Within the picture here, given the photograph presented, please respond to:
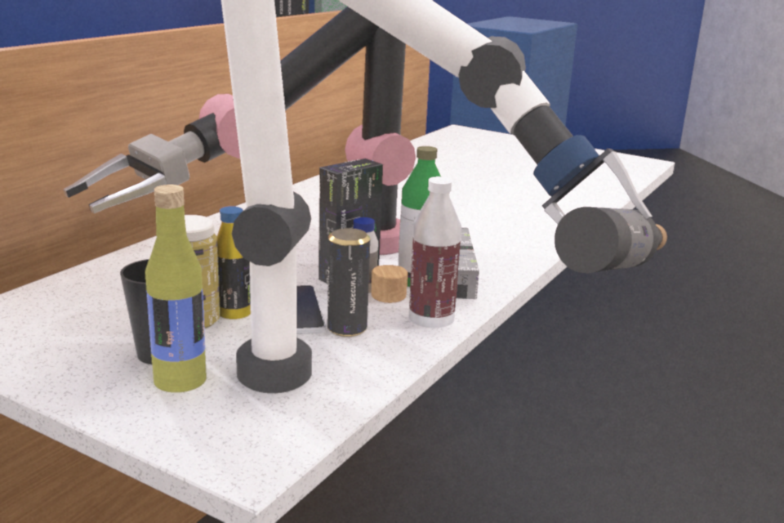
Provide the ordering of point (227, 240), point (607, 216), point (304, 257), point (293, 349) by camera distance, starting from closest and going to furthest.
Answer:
point (607, 216)
point (293, 349)
point (227, 240)
point (304, 257)

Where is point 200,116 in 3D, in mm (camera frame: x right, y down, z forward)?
(-296, -224, 1302)

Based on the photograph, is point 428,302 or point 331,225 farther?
point 331,225

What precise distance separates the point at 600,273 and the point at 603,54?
206.0 cm

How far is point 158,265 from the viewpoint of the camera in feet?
2.96

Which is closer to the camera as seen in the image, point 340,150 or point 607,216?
point 607,216

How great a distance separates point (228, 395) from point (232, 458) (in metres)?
0.12

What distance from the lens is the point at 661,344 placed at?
272.1 cm

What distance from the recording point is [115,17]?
4.17 meters

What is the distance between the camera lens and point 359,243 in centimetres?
104.9

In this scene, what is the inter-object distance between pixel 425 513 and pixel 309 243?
801mm

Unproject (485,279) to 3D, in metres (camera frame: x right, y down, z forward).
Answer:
(0.143, 0.028, 1.293)

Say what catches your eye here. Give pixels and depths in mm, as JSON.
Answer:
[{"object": "bottle", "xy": [435, 258], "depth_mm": 1094}]

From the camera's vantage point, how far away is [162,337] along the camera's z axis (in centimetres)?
92.8

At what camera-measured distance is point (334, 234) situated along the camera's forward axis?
3.499ft

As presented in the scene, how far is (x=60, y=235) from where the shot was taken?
134.8cm

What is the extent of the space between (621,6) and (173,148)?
4.13 m

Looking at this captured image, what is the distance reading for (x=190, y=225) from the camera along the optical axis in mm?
1059
